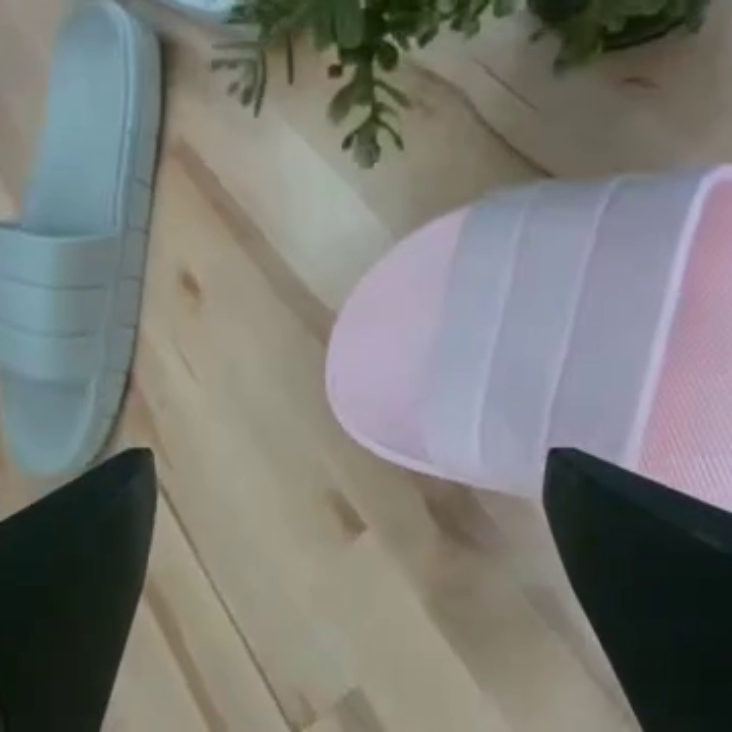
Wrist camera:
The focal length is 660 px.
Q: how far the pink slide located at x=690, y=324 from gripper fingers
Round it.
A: 13 cm
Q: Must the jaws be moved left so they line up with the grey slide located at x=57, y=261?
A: yes
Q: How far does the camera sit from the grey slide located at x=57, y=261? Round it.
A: 32 cm
